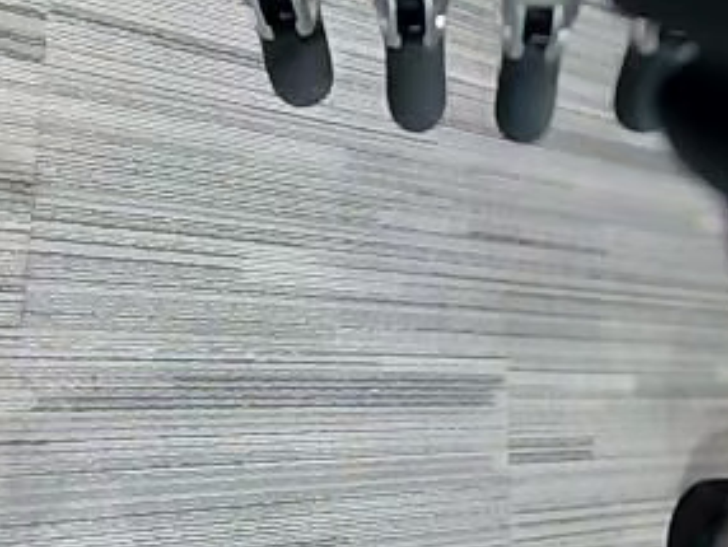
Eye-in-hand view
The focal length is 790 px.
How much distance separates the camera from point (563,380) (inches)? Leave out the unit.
32.8
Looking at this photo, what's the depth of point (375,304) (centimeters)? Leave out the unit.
75.0
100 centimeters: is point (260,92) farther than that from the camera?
nope
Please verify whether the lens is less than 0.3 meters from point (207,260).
nope
